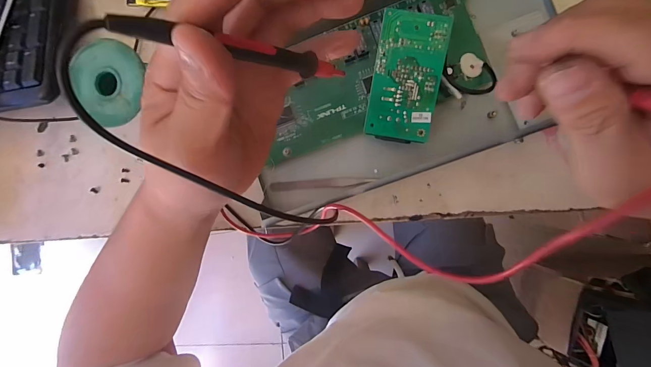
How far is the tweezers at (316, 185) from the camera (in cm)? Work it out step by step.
Edge pixels: (268, 186), (374, 181)
Actual span parallel to the image plane ≈ 9.9 cm
Apparent span = sqrt((374 - 268)^2 + (186 - 181)^2) = 106 px
Focal length ≈ 330 px
Distance = focal length * actual span / apparent span = 330 * 9.9 / 106 = 30.8 cm
